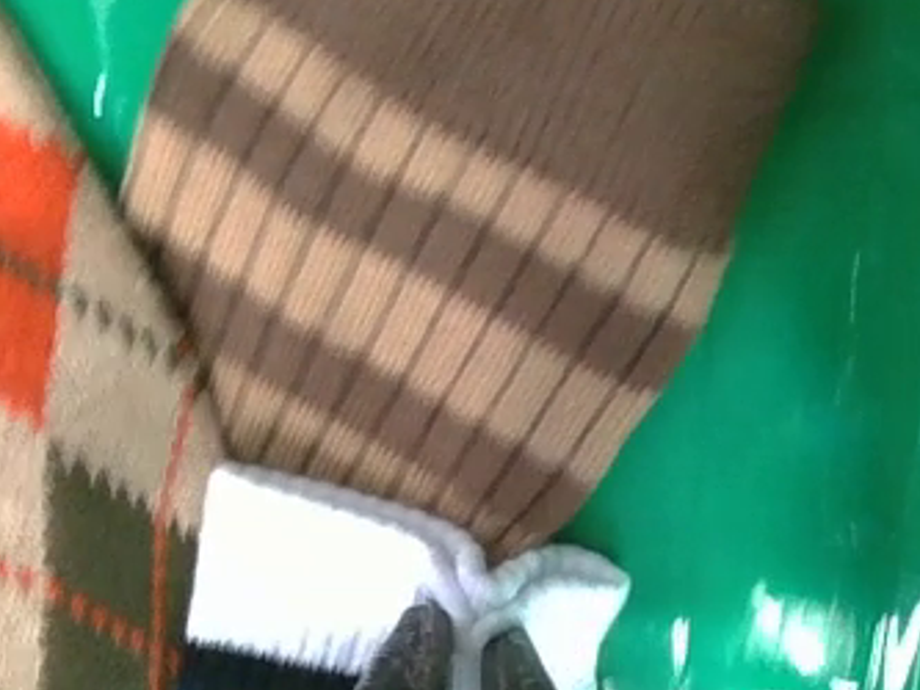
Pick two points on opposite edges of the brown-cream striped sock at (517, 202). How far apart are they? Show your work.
Physical size ~ 7.2 cm
Opposite edges: (159, 68), (720, 279)
Apparent size = sqrt((720 - 159)**2 + (279 - 68)**2) = 599 px
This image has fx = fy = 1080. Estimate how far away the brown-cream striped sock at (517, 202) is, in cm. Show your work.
Distance = focal length * physical size / apparent size = 1080 * 7.2 / 599 = 13.0 cm
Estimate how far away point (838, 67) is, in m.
0.118
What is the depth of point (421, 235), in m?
0.127
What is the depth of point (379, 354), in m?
0.134
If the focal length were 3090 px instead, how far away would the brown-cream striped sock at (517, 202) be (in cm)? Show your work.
Distance = focal length * physical size / apparent size = 3090 * 7.2 / 599 = 37.1 cm
